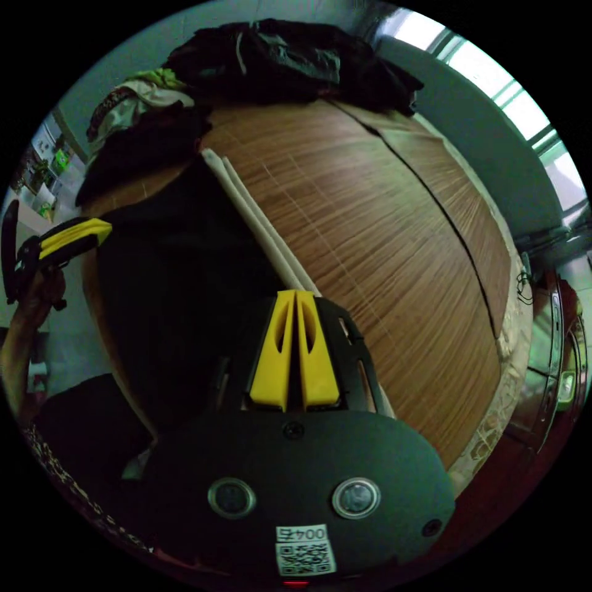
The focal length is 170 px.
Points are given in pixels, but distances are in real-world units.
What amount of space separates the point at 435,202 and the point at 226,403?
0.510 meters

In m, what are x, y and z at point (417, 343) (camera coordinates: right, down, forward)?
(0.192, 0.070, 0.232)

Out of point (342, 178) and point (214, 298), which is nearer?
point (214, 298)

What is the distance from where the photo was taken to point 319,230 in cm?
22.6

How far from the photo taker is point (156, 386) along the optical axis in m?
0.144

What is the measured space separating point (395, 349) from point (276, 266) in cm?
20.5

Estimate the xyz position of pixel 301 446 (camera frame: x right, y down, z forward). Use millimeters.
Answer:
(1, 44, 40)

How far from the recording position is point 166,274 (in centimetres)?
17.0

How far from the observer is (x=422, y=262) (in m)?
0.256

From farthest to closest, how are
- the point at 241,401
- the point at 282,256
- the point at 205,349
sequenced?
the point at 282,256, the point at 205,349, the point at 241,401

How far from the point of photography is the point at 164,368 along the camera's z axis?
0.492 ft

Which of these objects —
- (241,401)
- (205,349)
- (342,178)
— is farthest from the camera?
(342,178)

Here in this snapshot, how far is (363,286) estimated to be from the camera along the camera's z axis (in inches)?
8.94

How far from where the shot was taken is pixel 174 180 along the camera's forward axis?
19.1cm

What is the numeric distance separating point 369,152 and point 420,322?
365 millimetres

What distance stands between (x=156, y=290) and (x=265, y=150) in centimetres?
28.1

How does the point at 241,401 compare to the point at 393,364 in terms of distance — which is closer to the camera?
the point at 241,401

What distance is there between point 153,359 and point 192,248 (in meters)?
0.140

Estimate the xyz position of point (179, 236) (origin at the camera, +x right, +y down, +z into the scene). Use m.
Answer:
(-0.153, -0.082, 0.179)

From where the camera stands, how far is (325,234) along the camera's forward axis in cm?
22.7

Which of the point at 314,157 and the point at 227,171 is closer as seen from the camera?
the point at 227,171

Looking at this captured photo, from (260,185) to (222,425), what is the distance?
277mm

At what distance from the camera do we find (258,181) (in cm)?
21.9
